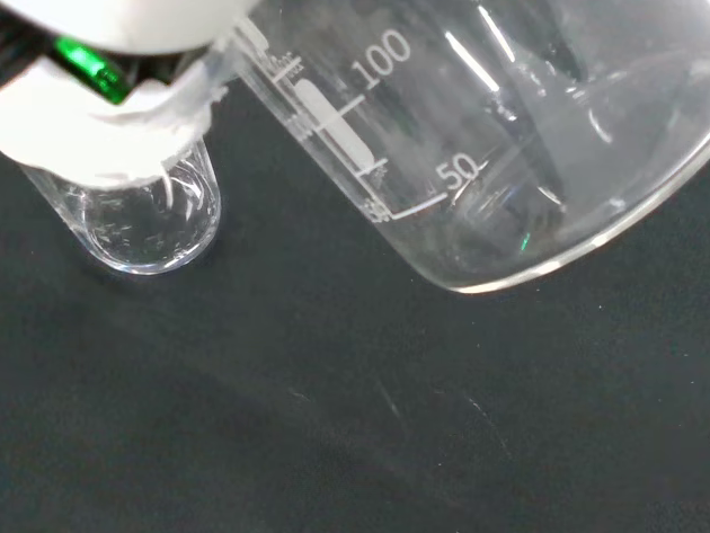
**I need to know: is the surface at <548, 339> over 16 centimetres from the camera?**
Yes.

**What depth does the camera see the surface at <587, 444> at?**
28 centimetres.

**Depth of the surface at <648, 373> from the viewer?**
30 centimetres.

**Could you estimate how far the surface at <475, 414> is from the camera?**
29 centimetres.

